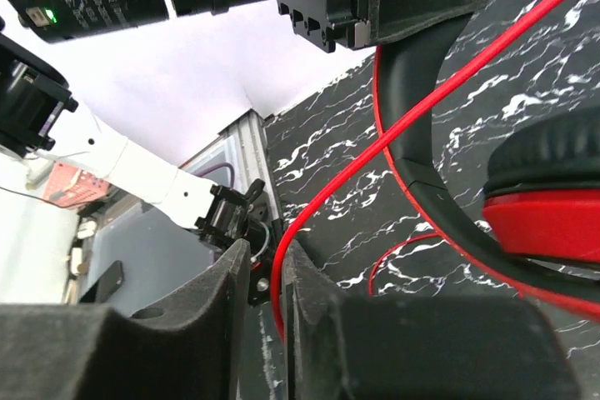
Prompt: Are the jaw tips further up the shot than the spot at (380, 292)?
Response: yes

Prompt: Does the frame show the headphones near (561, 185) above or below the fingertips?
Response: above

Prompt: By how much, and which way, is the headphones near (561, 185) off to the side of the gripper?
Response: right by 0.081m

